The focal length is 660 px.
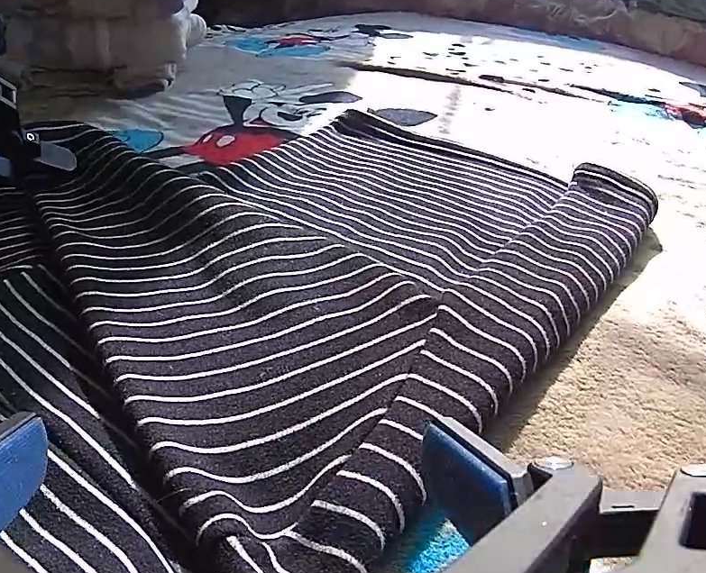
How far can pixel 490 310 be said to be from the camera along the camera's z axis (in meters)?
0.21

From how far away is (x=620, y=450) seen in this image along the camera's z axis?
17.1 cm

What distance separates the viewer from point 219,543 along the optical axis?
0.14 metres

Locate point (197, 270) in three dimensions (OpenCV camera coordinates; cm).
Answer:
(-5.4, -0.5, 22.8)

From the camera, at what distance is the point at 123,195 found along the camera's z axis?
271mm

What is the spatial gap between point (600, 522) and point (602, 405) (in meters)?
0.10

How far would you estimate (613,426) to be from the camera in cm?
17.8

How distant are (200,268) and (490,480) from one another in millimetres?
151

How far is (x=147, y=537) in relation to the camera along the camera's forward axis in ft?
0.46

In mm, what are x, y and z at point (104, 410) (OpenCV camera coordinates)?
(-68, 35, 175)

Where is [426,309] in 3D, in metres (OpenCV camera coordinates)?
(0.023, 0.007, 0.209)

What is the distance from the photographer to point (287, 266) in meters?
0.23

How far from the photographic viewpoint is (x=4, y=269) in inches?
8.90

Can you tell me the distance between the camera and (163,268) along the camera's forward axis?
0.750 feet

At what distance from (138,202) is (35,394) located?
110 millimetres
